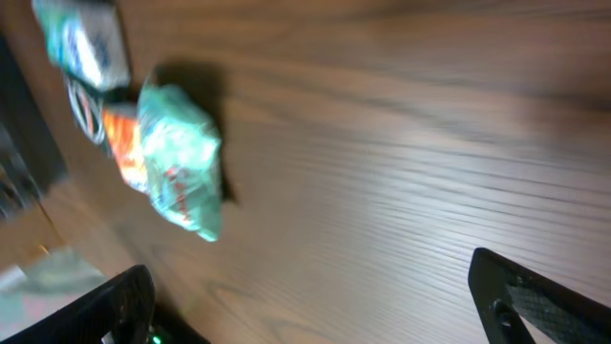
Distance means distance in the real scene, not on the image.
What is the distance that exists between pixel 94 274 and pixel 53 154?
64.2cm

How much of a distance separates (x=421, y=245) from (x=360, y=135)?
66mm

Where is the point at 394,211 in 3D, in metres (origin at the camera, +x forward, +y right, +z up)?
(0.161, 0.048, -0.021)

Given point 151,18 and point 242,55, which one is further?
point 151,18

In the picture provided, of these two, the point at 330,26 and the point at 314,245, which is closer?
the point at 330,26

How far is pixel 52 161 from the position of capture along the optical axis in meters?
0.46

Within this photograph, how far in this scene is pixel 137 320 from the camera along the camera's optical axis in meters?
0.08

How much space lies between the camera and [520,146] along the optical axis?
0.376 ft

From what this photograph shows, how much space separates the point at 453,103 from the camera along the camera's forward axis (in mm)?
122

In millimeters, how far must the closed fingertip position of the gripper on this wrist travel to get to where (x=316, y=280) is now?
143

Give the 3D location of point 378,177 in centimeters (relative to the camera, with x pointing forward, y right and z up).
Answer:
(15.7, 3.8, -0.3)

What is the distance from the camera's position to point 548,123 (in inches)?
4.20

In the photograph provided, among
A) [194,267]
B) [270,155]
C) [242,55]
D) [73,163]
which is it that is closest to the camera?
[242,55]

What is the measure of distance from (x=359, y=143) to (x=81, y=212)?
2.017 ft

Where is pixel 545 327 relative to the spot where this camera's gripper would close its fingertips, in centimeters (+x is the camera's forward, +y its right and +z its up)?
(-3.2, 5.0, 0.3)

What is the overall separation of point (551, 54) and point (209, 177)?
7.72 inches

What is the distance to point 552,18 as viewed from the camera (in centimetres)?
9.5

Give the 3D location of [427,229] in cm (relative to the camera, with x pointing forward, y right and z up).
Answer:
(15.4, 6.2, -3.0)

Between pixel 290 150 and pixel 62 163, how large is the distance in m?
0.47

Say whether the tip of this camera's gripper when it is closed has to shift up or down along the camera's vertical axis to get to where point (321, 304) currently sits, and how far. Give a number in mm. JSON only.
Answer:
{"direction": "down", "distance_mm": 69}

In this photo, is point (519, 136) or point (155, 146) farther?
point (155, 146)

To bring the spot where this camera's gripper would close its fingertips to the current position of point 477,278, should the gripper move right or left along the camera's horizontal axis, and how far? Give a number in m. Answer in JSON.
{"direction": "right", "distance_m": 0.049}

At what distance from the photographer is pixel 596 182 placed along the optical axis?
0.11m

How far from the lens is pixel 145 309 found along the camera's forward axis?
8.4cm

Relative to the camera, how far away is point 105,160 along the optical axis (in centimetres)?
37.3

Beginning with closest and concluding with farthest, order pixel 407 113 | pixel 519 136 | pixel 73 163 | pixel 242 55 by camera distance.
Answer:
pixel 519 136, pixel 407 113, pixel 242 55, pixel 73 163

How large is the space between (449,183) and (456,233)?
27mm
